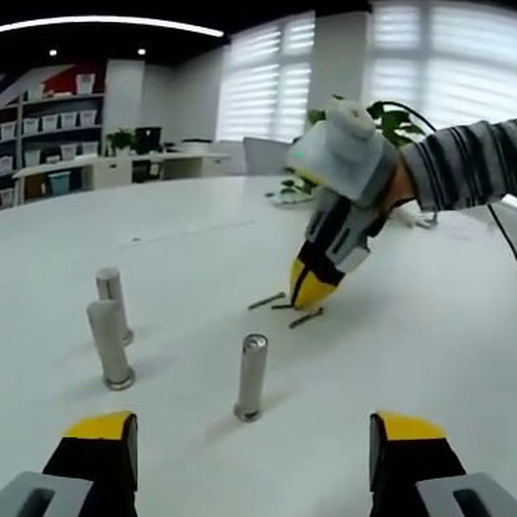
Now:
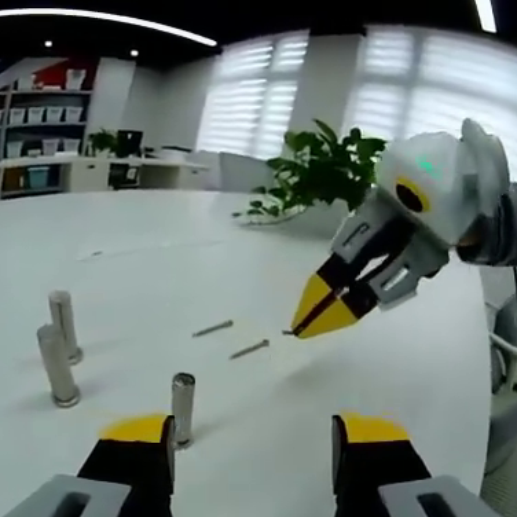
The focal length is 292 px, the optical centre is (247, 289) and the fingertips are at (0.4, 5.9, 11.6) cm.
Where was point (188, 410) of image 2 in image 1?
[259, 376]
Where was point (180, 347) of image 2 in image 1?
[237, 320]
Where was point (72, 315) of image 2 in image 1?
[121, 294]
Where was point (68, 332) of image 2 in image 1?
[118, 311]
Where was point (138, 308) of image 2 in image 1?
[186, 287]
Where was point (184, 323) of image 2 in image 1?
[235, 299]
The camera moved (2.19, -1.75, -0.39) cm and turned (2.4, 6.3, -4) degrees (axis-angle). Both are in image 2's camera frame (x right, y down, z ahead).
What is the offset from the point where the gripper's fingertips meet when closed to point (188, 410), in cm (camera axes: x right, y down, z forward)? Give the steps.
Same point in image 1: (259, 376)
Lens distortion: too large to triangulate
Depth ≈ 16.8 cm
Right of the camera ≈ -3.7 cm
Down from the camera ≈ 7.5 cm
From the fingertips = (right, down, depth) - fingertips = (-3.7, 7.5, 16.8) - (0.4, 5.9, 11.6) = (-4.1, 1.6, 5.2) cm
Between the fingers? no
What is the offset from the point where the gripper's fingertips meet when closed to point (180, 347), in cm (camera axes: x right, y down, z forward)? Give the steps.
Same point in image 1: (237, 320)
Lens distortion: too large to triangulate
Depth ≈ 28.3 cm
Right of the camera = (x - centre x) × depth / focal length = (180 - 247) × 28.3 / 292 = -6.5 cm
Down from the camera = (y - centre y) × depth / focal length = (347 - 289) × 28.3 / 292 = 5.6 cm
From the fingertips = (right, down, depth) - fingertips = (-6.5, 5.6, 28.3) - (0.4, 5.9, 11.6) = (-6.9, -0.3, 16.7) cm
Between the fingers? no
